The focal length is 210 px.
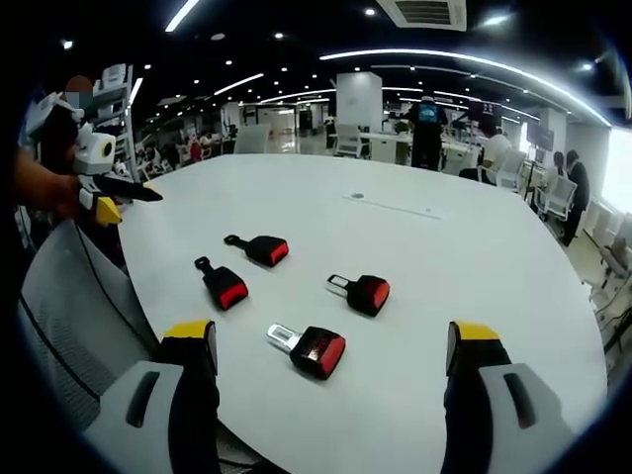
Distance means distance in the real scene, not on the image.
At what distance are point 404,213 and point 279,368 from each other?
50.1cm

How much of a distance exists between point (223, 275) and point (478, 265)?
471 mm

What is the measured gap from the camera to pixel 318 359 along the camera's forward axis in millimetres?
183

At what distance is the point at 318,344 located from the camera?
19.9cm

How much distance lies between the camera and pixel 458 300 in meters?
0.262

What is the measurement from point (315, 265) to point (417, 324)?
197 mm

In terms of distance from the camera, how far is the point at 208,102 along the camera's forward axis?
5068 millimetres

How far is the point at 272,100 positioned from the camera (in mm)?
5867

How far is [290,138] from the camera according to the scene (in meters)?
5.873

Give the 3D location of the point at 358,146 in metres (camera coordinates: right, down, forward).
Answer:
(0.636, -1.363, 2.917)

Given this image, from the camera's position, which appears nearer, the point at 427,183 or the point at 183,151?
the point at 427,183

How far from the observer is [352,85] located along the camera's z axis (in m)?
4.149

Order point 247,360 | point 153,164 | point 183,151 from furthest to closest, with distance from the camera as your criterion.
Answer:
point 183,151 → point 153,164 → point 247,360

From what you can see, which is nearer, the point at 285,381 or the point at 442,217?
the point at 285,381

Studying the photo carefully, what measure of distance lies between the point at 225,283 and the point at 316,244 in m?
0.202

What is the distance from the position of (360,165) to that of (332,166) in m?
0.162

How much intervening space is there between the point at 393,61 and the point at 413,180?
520.8cm

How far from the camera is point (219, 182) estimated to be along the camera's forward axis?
0.909 metres

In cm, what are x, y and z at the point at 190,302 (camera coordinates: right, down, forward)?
(-20.3, 10.6, 28.2)

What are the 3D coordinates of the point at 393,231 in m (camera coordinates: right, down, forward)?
(0.179, -0.014, 0.463)

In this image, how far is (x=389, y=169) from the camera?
1.030 metres

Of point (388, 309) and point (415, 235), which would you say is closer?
point (388, 309)

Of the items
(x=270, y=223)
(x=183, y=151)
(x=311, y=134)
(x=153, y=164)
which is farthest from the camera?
(x=311, y=134)
